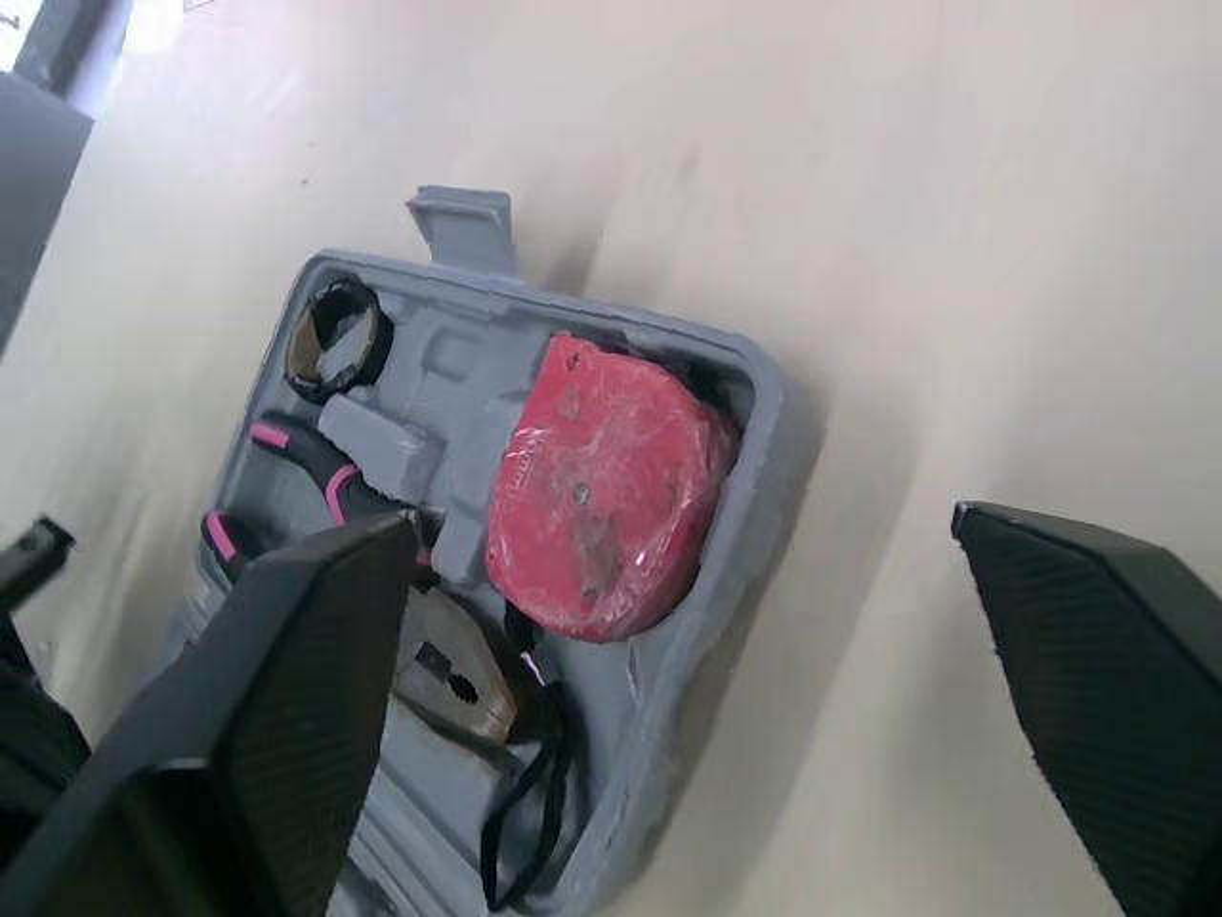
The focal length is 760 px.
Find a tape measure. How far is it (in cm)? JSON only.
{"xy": [600, 476], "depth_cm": 14.9}
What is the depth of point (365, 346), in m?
0.23
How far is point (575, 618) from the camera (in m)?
0.14
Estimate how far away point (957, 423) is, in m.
0.13
